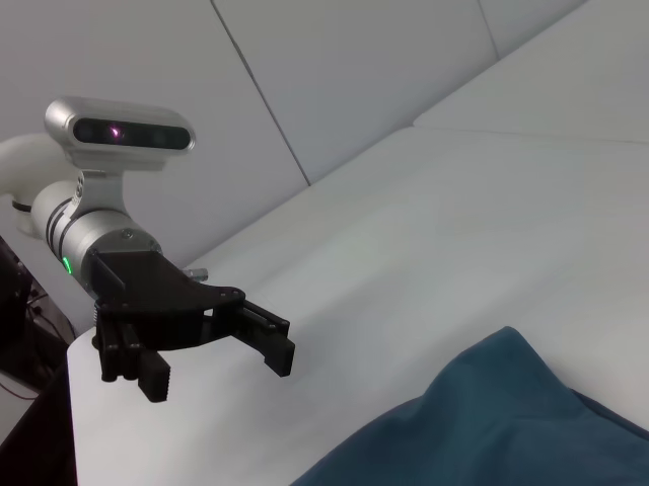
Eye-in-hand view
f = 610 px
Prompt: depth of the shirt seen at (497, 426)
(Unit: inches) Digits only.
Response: 11.8

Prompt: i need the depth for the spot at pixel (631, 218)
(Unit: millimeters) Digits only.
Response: 488

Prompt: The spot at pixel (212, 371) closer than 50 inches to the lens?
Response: yes

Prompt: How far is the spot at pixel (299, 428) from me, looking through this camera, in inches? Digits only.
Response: 18.1

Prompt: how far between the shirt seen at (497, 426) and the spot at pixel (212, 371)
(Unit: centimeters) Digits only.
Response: 35.9

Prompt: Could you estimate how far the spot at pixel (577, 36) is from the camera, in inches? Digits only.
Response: 36.2

